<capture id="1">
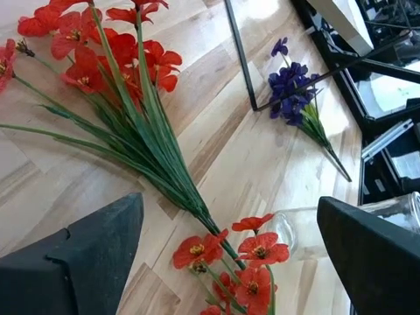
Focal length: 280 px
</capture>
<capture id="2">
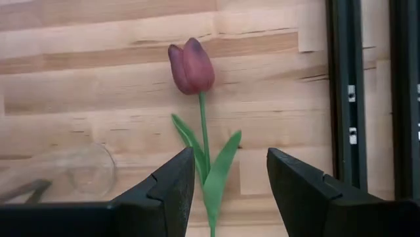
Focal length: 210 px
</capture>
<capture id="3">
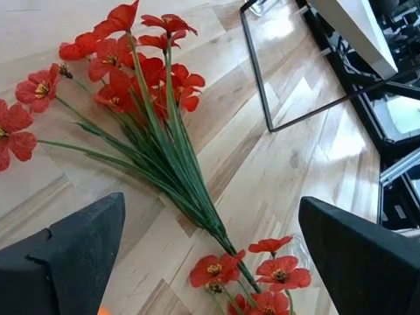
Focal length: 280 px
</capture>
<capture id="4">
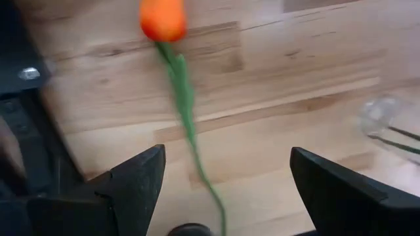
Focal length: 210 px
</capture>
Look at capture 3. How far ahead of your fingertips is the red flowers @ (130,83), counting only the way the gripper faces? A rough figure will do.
100mm along the approach axis.
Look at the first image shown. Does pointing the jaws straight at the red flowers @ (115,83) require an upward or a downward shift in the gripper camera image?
Move up in the image.
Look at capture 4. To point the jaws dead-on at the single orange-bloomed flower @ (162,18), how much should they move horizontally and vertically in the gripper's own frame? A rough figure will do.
The move is 43mm left and 70mm up.
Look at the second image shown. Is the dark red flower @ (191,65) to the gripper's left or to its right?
Looks like left.
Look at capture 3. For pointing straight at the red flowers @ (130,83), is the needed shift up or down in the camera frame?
Camera frame says up.
